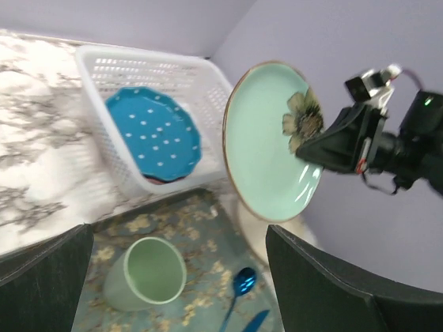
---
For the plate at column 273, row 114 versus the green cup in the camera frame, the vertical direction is up.
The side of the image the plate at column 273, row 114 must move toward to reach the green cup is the left.
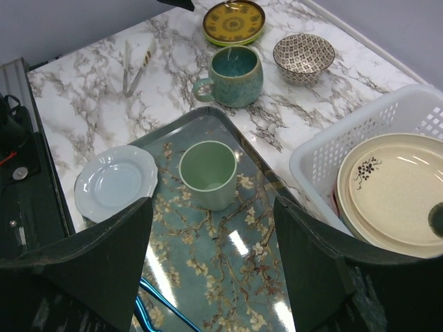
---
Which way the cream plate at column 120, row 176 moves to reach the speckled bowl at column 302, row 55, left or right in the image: right.
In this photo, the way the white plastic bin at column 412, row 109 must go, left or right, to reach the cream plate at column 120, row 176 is left.
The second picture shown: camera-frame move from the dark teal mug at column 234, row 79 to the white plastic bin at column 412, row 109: 27.5 centimetres right, 6.3 centimetres down and 6.1 centimetres back
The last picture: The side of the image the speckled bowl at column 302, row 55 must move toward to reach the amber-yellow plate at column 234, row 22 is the left.
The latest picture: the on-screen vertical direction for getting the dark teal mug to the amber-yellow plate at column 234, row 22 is up
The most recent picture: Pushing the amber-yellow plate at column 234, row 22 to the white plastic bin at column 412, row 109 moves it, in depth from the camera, closer
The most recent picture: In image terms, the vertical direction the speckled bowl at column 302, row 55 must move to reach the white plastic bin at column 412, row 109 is down.
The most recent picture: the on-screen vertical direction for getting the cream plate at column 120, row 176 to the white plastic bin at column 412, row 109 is up
